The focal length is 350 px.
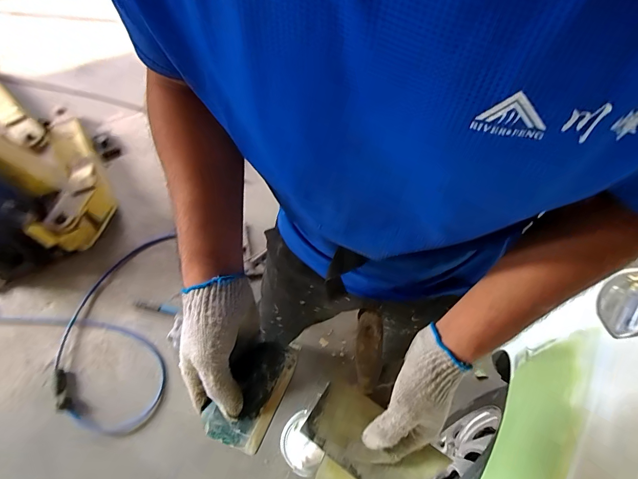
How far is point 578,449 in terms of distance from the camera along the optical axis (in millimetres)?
440

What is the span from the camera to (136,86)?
1789 millimetres

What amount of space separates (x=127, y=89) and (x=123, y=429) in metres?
1.47

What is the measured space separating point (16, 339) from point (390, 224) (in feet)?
4.84

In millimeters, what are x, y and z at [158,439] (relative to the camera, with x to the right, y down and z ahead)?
(-501, 638, 1123)

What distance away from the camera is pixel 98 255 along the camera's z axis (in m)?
1.35

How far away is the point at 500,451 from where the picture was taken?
0.55 meters

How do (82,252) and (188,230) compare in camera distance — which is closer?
(188,230)

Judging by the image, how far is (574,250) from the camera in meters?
0.29

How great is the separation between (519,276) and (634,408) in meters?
0.37

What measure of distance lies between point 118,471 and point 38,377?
16.19 inches

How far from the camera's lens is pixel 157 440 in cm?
112.1

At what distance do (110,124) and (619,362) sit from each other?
1.88 m

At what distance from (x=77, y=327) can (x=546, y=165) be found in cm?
146.2

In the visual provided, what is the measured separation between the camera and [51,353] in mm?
1219

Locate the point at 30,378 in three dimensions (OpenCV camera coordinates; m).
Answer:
(-0.922, 0.454, 1.195)

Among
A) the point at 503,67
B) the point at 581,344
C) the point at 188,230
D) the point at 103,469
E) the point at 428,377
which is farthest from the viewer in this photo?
the point at 103,469

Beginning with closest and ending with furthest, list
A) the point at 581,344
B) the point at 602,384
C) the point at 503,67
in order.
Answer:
the point at 503,67 → the point at 602,384 → the point at 581,344

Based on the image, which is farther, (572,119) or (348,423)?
(348,423)

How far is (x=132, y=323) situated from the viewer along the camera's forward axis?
1255mm

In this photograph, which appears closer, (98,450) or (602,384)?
(602,384)

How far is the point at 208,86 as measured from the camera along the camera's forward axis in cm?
27.6

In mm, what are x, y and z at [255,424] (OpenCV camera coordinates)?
(-57, 171, 319)
